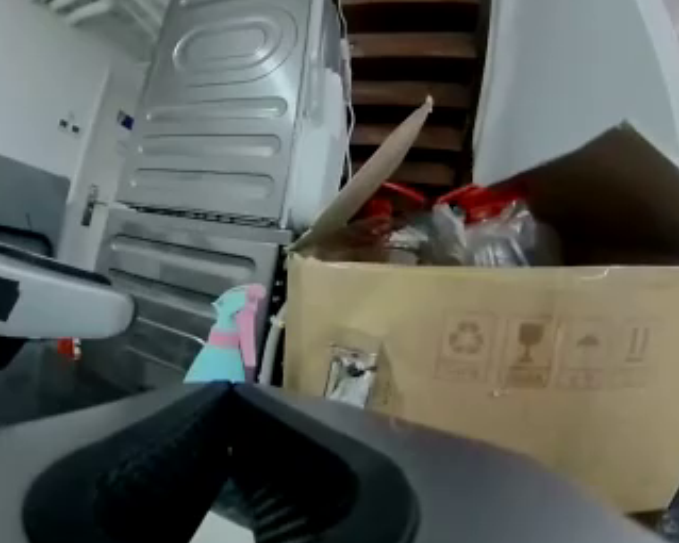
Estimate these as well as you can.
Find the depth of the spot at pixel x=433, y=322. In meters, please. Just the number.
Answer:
0.324
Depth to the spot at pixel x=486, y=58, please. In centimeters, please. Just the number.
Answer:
138.6
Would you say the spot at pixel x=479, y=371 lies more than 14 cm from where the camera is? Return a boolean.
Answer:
True
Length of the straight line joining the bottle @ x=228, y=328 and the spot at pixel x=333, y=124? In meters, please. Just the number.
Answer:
0.650
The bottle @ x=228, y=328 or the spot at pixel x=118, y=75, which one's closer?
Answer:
bottle @ x=228, y=328
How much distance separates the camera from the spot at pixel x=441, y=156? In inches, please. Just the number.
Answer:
78.6
